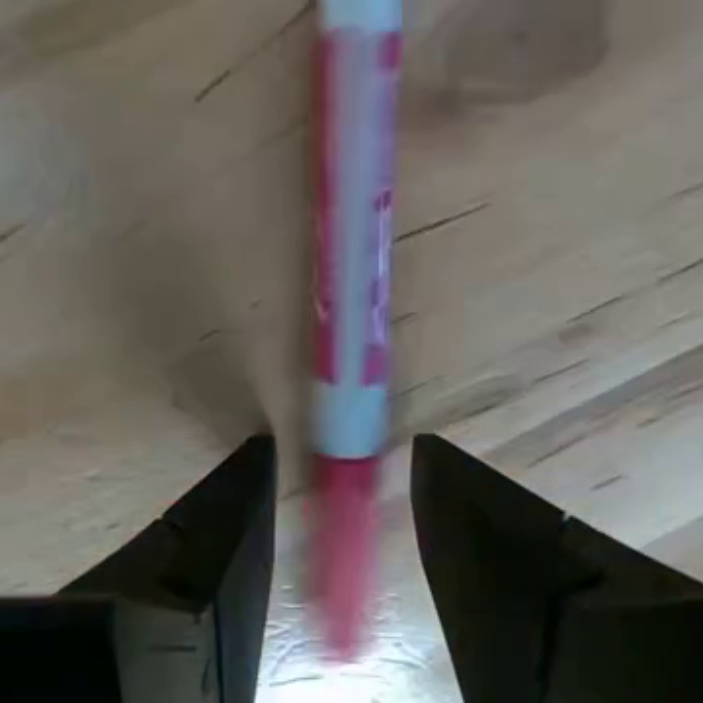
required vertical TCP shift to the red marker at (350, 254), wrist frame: up by 3.5 centimeters
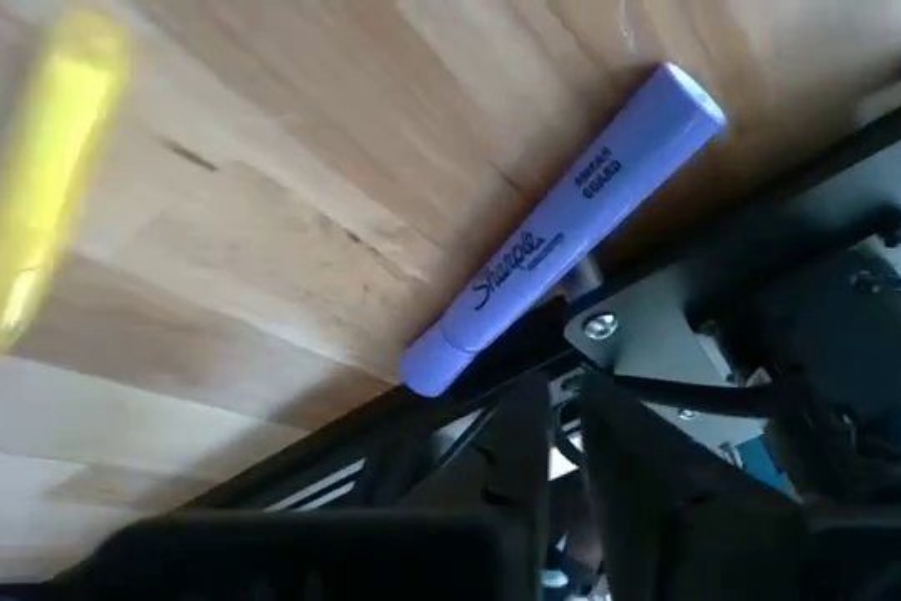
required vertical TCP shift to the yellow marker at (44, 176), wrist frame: up by 4.3 centimeters
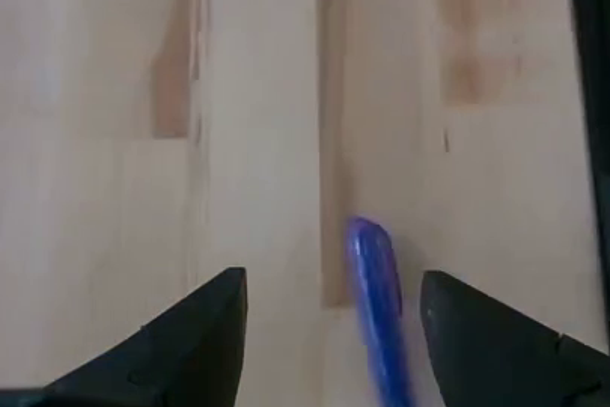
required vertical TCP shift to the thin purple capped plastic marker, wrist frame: down by 2.5 centimeters
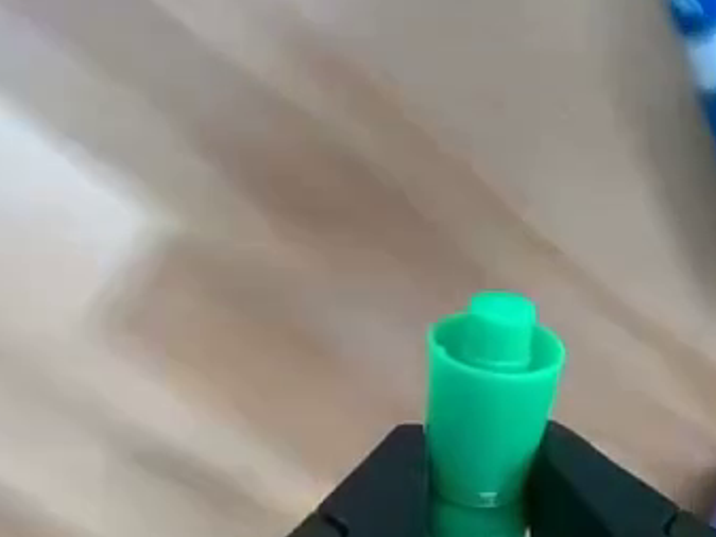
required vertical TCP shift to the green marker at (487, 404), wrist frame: up by 1.7 centimeters
